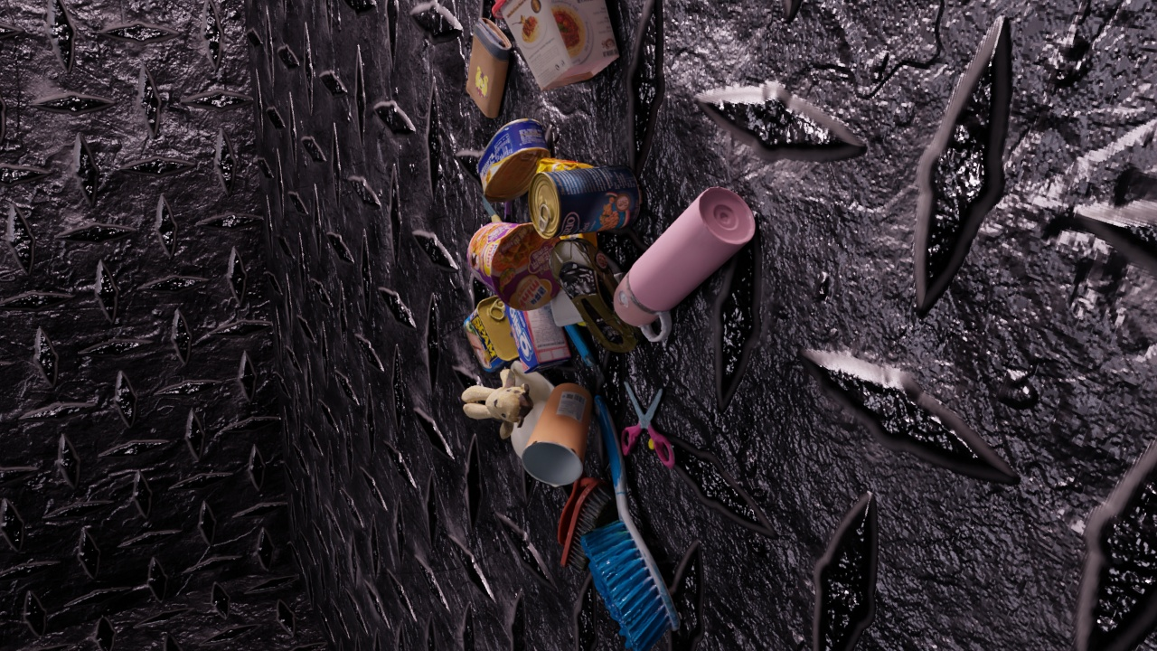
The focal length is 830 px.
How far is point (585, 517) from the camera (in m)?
1.104
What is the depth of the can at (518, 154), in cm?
113.7
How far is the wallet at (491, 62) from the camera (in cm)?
120.4
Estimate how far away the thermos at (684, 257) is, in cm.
86.7
